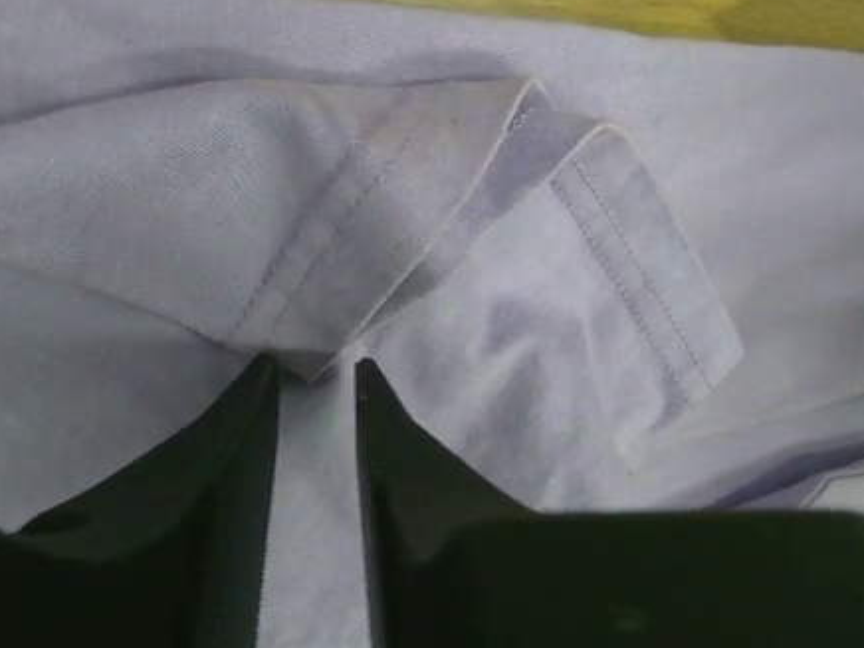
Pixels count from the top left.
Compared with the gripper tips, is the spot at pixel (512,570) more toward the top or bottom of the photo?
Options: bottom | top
bottom
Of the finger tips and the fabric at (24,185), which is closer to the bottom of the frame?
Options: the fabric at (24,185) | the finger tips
the finger tips
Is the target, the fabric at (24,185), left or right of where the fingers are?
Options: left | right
left
